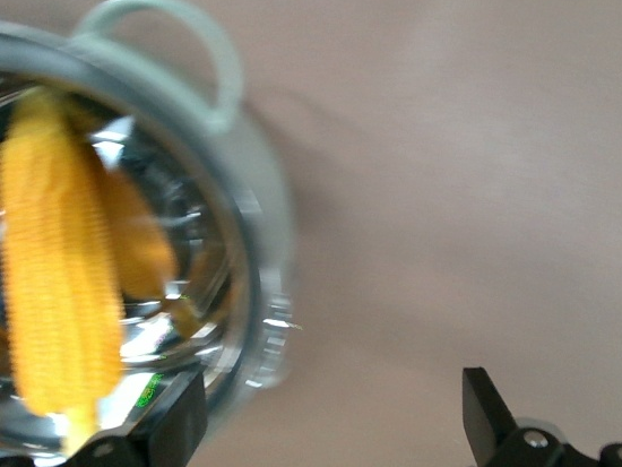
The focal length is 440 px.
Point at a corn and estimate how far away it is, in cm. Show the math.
Pixel: (60, 283)
Edges: (43, 90), (76, 439)
Size in pixels = √((76 − 43)² + (439 − 90)²) = 351 px
True size ≈ 21.2 cm
Depth = focal length × true size / size in pixels = 440 × 21.2 / 351 = 26.6 cm
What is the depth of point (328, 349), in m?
0.38
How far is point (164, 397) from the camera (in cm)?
12.9
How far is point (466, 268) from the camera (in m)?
0.37
